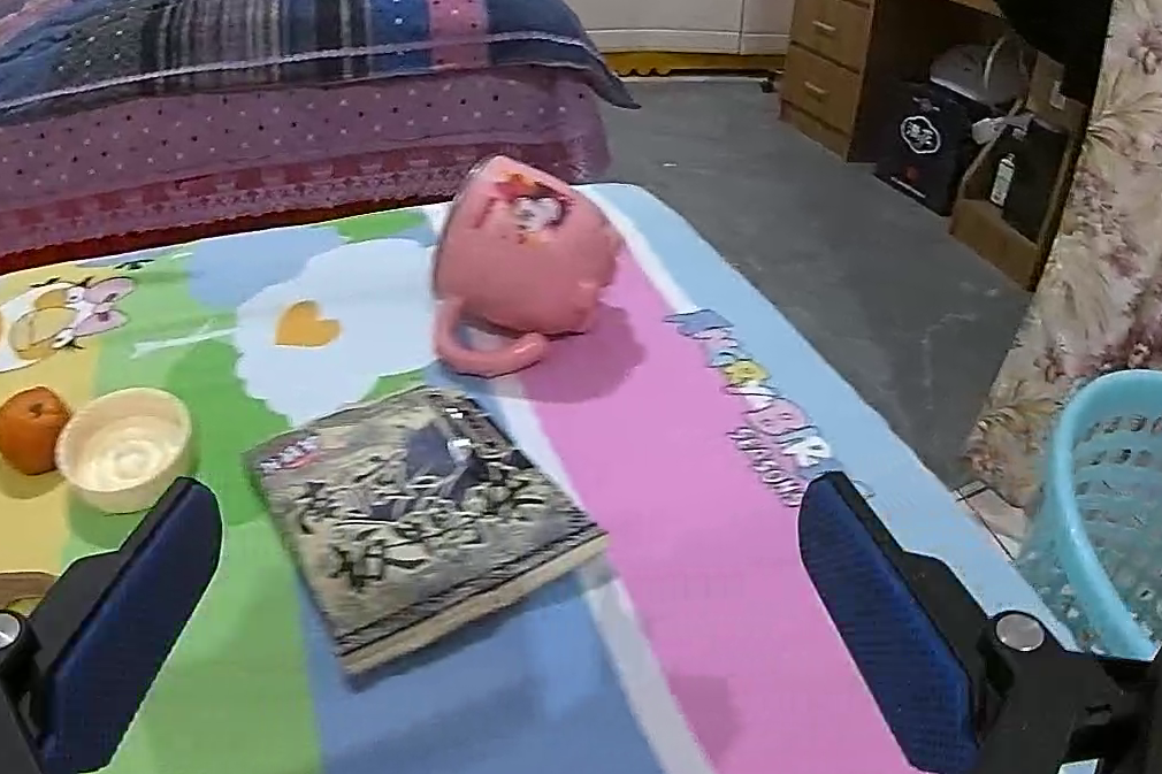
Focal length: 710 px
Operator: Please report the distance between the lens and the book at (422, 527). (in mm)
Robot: 233 mm
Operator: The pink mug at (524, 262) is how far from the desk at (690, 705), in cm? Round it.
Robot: 20 cm
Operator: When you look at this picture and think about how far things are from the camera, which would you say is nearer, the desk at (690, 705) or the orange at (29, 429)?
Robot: the desk
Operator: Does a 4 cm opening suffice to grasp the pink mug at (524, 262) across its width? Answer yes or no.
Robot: no
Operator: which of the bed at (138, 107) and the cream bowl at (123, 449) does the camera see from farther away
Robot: the bed
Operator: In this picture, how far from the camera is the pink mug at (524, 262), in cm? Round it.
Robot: 31 cm
